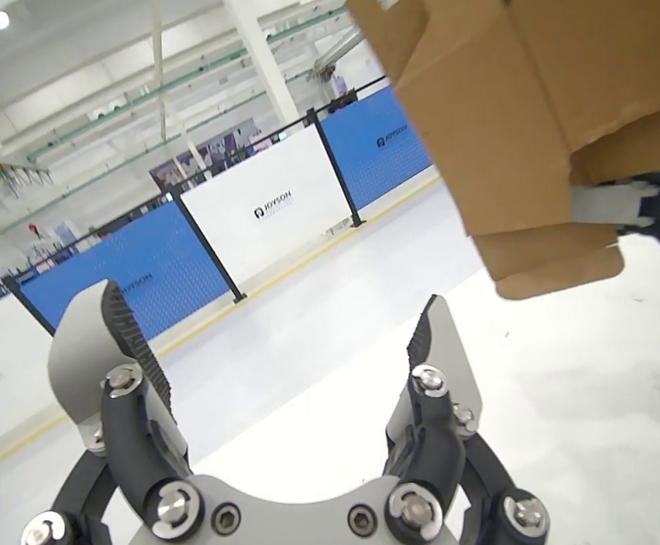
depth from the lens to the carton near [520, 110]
Roughly 7.3 inches from the viewpoint.
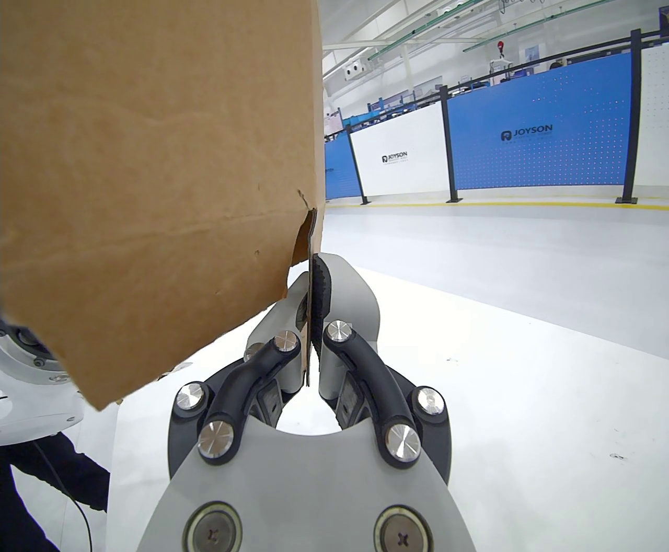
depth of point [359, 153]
Roughly 129.2 inches from the viewpoint.
